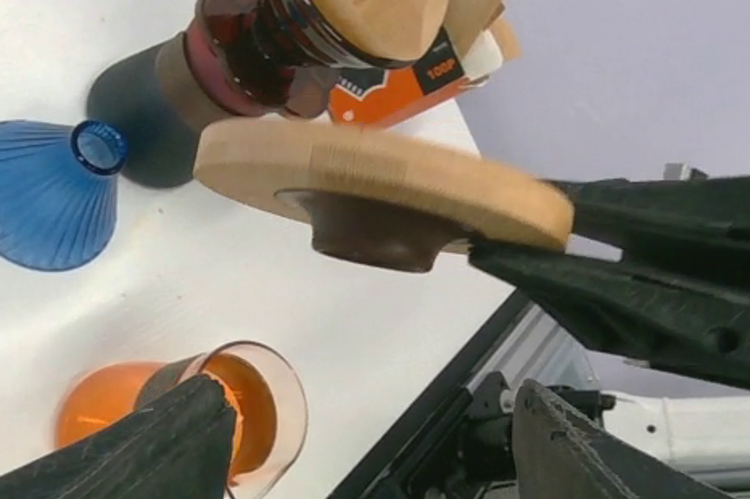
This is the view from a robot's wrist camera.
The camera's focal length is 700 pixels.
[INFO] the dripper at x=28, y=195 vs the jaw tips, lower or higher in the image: higher
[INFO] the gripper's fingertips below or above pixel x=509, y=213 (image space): below
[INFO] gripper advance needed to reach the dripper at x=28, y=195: 228mm
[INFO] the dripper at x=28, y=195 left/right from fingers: 213mm left
